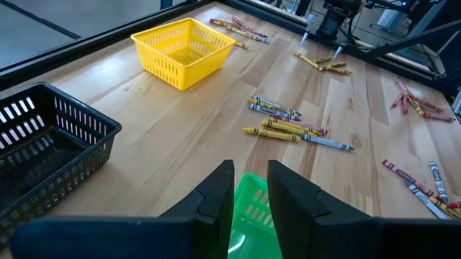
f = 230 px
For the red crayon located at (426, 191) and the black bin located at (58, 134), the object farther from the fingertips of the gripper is the red crayon.
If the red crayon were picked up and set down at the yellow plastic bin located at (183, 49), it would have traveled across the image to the left.
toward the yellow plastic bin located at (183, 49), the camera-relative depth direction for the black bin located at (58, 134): farther
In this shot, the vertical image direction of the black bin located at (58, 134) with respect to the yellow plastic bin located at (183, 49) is down.
